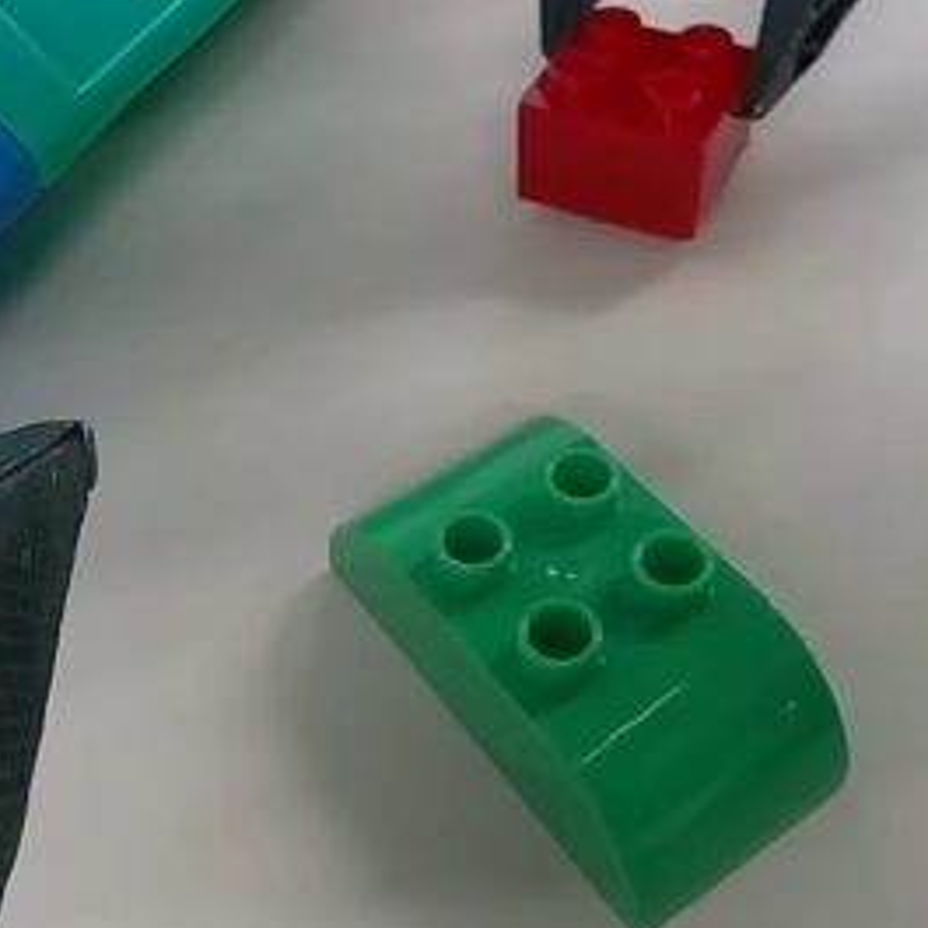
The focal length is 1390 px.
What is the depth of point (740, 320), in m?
0.212
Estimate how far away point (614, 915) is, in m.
0.150
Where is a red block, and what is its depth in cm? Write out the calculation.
Position in the image: (632, 134)
Opposite edges: (608, 222), (656, 28)
Span in pixels = sqrt((656 - 608)^2 + (222 - 28)^2) = 200 px
Real span: about 3.4 cm
Distance from the camera = focal length * real span / span in pixels = 1390 * 3.4 / 200 = 23.6 cm
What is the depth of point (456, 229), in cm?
23.4
